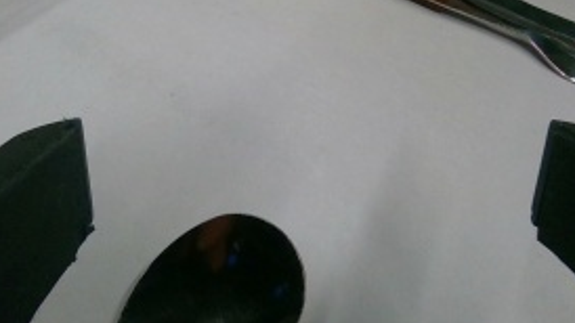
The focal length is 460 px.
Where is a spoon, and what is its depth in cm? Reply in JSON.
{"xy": [208, 294], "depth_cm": 10.8}
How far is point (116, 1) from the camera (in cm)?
18.9
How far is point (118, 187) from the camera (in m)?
0.14
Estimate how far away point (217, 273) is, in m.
0.11
